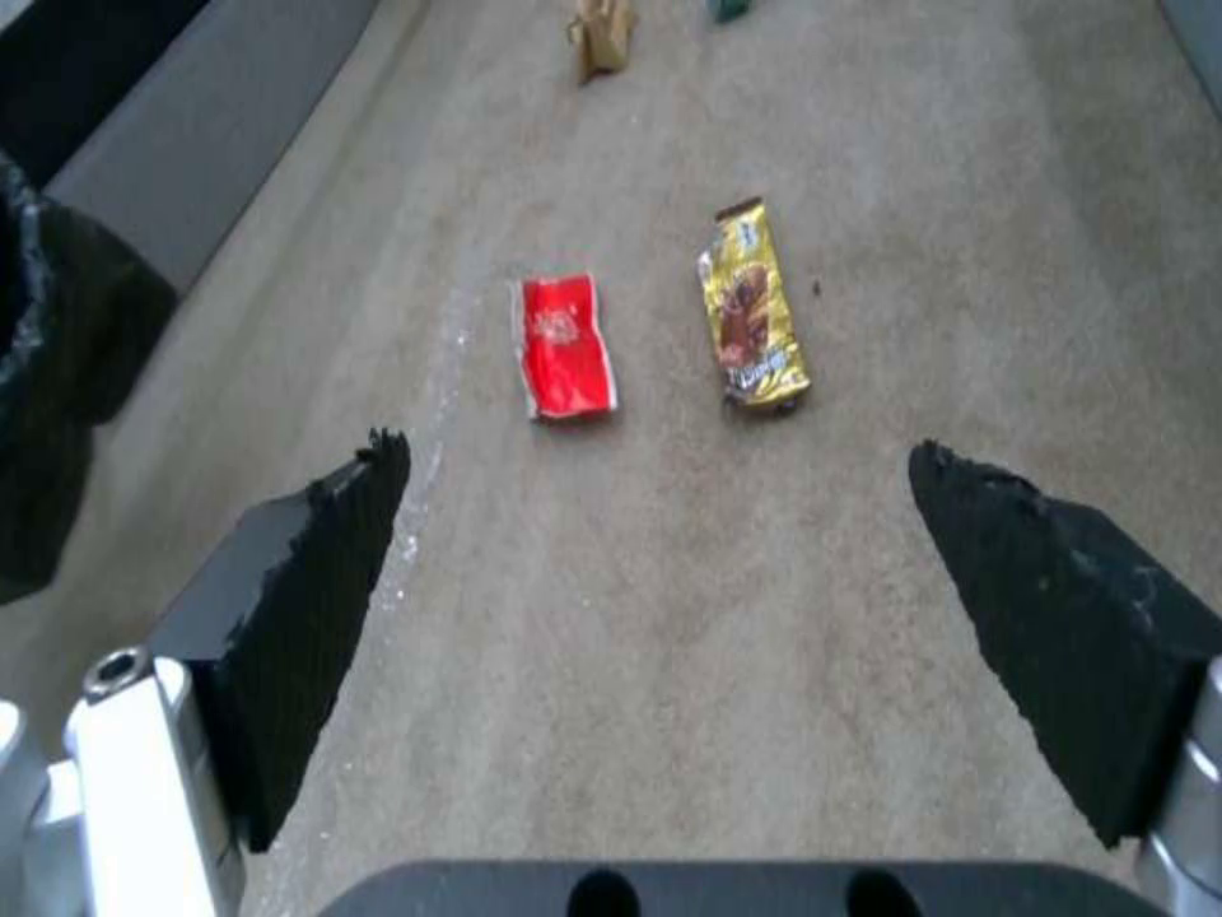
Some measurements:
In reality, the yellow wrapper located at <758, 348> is 71 millimeters wide.
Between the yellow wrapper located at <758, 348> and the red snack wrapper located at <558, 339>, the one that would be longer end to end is the yellow wrapper.
